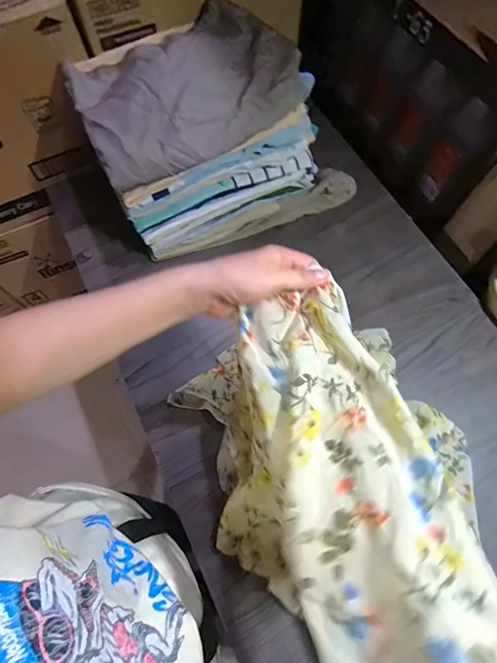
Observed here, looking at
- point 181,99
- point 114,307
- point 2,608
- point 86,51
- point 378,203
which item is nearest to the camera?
point 2,608

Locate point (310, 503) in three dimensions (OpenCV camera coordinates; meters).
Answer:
(0.047, 0.129, 0.293)

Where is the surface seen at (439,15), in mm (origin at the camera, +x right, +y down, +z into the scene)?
(413, -681, 846)

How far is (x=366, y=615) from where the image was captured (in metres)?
0.261

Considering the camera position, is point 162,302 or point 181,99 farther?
point 181,99

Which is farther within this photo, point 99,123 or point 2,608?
point 99,123

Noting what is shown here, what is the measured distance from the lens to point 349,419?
0.318 meters

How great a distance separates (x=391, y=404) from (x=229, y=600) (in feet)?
1.231

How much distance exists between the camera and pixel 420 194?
3.231 ft

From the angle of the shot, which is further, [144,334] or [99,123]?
[99,123]

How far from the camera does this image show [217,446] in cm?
57.8

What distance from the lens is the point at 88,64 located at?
2.075 feet

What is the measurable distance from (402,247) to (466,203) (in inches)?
7.18

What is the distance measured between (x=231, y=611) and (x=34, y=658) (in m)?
0.384

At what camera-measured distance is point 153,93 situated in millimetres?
547

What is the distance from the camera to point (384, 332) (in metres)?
0.631

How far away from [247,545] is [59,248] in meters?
0.781

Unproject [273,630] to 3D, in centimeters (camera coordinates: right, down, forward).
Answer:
(3.2, 37.8, 49.4)

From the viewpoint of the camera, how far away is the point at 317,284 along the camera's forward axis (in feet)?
1.270

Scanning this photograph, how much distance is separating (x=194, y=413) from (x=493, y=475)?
0.447m

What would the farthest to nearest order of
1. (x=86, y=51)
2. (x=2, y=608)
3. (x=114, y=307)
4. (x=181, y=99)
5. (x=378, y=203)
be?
(x=378, y=203) > (x=86, y=51) > (x=181, y=99) > (x=114, y=307) > (x=2, y=608)

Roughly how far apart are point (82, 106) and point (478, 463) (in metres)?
0.794

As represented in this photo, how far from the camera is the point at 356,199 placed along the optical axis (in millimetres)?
763
